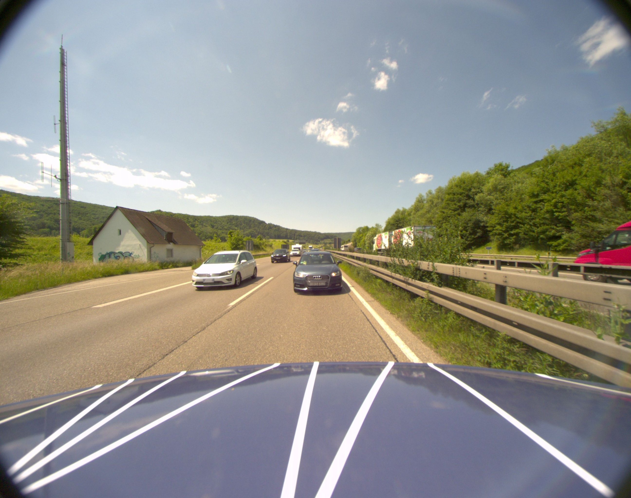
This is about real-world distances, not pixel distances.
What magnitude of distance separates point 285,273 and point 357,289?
7.25 m

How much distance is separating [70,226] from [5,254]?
162 inches

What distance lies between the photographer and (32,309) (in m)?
7.26

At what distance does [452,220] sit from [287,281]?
35929mm

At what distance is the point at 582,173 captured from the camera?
21362 mm

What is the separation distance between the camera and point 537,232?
77.0ft

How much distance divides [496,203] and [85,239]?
194ft

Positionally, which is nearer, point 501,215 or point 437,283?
point 437,283

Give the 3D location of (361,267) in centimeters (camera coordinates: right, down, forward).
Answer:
(213, 77, 1048)

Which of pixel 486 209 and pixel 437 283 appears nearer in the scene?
pixel 437 283

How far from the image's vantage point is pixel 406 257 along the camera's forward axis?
6.46 metres

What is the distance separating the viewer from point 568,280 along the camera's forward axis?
408cm

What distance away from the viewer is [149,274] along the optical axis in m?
18.8

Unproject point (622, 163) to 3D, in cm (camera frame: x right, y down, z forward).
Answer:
(2652, -767, 1920)

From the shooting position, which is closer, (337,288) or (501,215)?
(337,288)

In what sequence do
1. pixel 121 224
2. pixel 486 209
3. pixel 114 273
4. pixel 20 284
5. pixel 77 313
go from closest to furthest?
1. pixel 77 313
2. pixel 20 284
3. pixel 114 273
4. pixel 121 224
5. pixel 486 209

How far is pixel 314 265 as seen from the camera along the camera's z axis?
28.4 feet

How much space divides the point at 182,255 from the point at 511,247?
42741 mm

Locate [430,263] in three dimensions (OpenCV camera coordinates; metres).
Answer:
(2.67, 0.28, 5.20)

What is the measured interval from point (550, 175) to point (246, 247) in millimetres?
48593

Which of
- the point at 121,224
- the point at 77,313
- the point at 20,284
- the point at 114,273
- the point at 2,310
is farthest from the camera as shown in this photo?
the point at 121,224

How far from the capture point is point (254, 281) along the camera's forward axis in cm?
1174

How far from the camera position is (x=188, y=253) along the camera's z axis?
3167 centimetres
